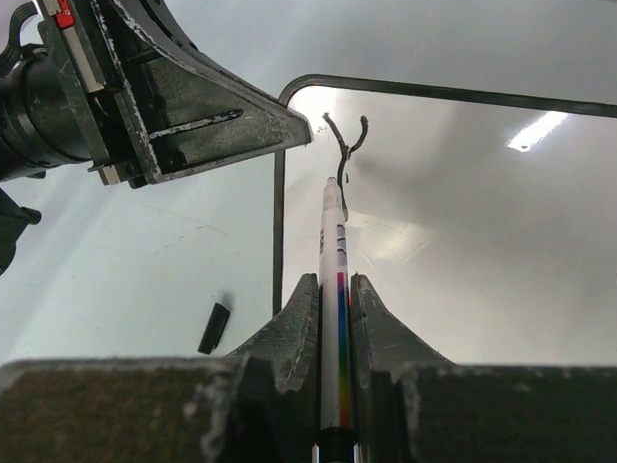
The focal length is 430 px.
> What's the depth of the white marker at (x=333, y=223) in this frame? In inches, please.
~6.6 inches
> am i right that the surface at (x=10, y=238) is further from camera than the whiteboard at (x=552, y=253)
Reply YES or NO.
YES
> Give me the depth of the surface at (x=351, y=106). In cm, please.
~22.0 centimetres
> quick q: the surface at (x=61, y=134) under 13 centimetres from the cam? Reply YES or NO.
NO
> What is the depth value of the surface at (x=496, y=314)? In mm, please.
~242 millimetres
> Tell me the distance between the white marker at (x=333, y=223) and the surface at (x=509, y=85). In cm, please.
~32.8 centimetres
